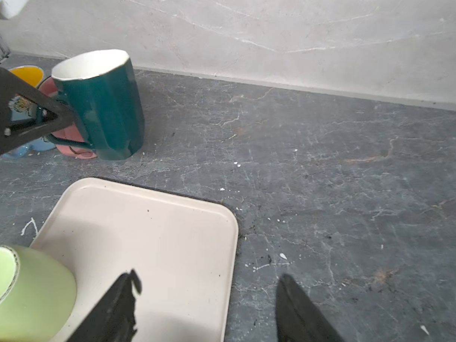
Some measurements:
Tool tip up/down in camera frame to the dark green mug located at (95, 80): up
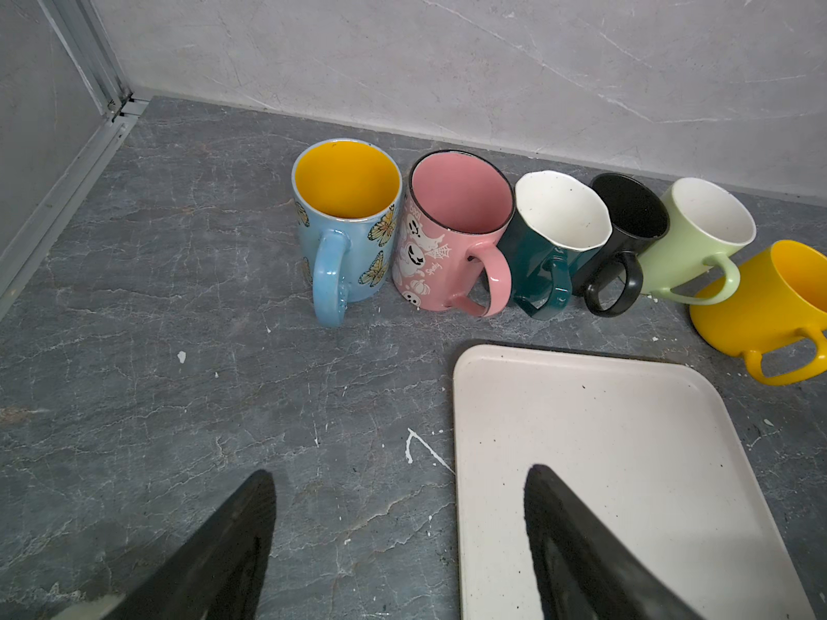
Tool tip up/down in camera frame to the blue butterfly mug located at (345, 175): up
